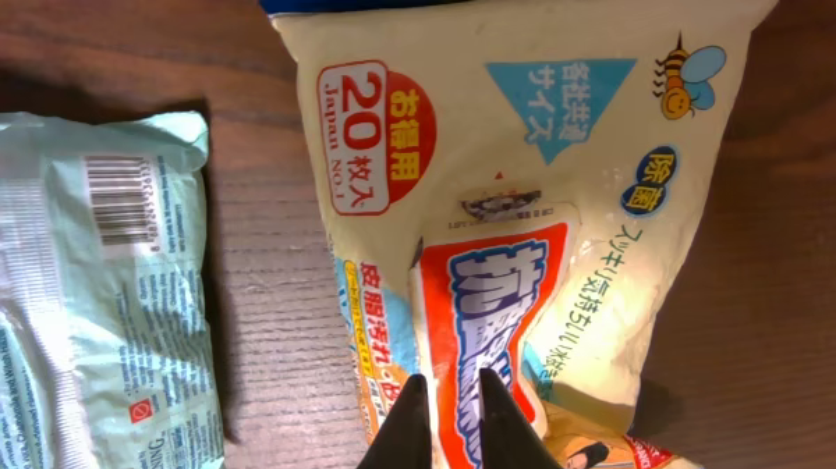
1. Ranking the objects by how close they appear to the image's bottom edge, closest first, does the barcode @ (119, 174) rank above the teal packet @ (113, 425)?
No
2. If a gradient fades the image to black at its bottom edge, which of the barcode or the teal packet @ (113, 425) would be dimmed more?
The teal packet
